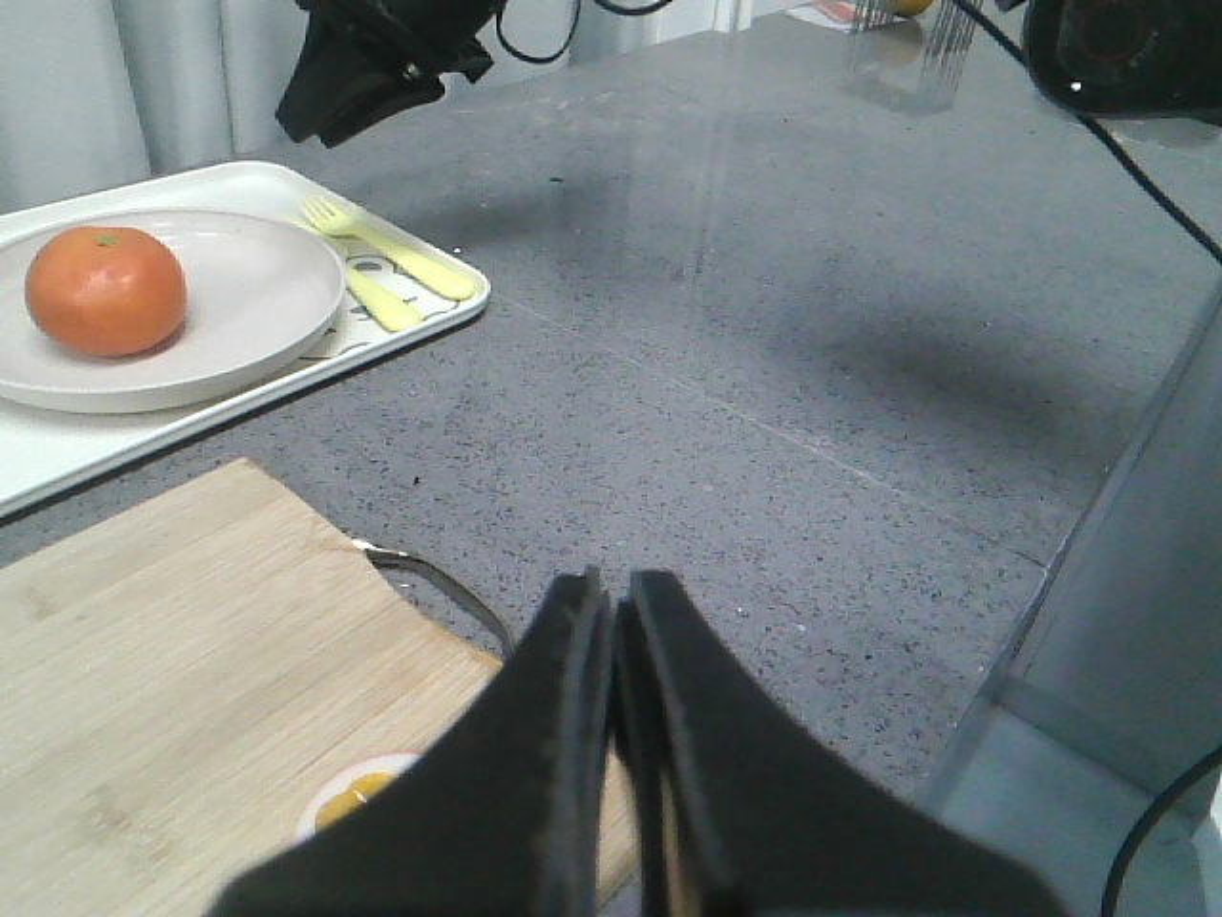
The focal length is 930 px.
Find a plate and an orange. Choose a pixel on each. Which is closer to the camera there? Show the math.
Plate: pixel (264, 281), depth ≈ 56.4 cm
Orange: pixel (104, 285), depth ≈ 45.0 cm
Depths: 45.0 < 56.4
Closer: orange
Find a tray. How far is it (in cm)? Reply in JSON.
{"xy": [58, 449], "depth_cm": 42.5}
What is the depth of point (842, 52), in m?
1.135
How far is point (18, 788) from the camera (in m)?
0.282
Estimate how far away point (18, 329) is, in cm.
49.9
